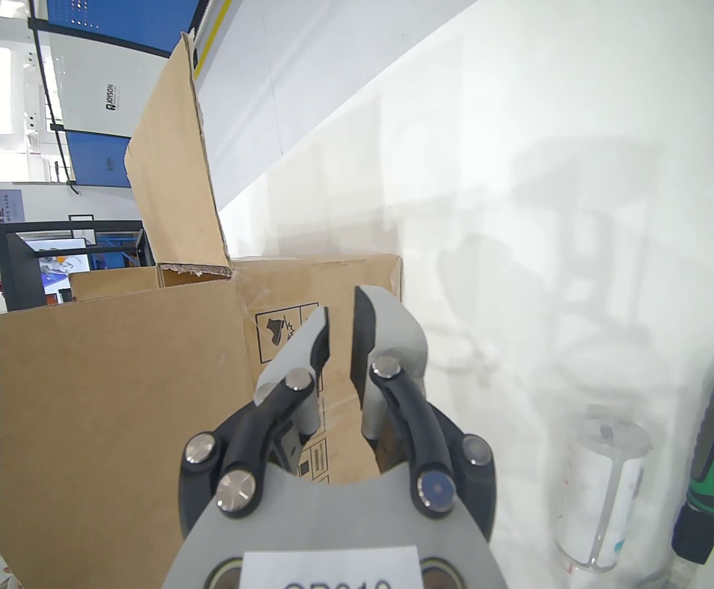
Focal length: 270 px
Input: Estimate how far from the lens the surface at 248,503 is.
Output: 2.1 in.
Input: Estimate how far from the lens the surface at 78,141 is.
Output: 111.6 in.
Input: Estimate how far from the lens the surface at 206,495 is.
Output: 2.4 in.
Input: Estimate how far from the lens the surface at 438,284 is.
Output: 9.3 in.
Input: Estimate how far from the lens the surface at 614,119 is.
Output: 5.2 in.
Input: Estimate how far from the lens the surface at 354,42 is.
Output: 40.7 in.
